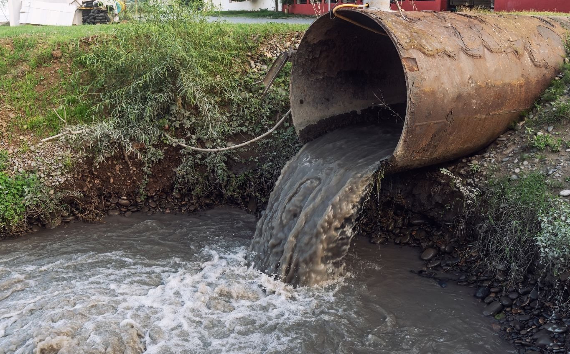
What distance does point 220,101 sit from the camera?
23.1 ft

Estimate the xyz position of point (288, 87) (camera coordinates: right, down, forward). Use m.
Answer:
(0.06, -1.27, 6.89)

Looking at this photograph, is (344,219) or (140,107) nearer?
(344,219)

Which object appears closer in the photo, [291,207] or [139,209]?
[291,207]

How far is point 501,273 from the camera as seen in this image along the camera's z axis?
4548 mm

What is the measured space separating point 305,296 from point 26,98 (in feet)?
16.8

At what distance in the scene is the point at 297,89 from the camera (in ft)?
19.4

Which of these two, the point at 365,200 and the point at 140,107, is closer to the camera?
the point at 365,200

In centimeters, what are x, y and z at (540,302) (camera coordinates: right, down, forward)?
(218, 107, 410)

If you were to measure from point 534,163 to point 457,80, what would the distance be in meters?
1.27

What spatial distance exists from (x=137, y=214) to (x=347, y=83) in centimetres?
333

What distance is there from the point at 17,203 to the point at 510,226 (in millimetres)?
5605

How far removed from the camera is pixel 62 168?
20.7 feet

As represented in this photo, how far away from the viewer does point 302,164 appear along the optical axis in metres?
5.53

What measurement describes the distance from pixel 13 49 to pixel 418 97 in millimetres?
6587

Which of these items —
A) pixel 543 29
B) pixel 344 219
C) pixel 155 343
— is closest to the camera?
pixel 155 343

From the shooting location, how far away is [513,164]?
16.6 feet

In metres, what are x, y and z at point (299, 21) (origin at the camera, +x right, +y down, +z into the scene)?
(0.43, -4.58, 14.32)

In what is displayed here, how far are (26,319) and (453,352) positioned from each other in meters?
3.67

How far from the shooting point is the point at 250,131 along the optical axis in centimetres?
683

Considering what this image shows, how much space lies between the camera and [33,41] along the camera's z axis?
7.71 metres

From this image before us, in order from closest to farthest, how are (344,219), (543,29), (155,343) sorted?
(155,343) → (344,219) → (543,29)

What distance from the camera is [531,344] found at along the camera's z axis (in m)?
3.82
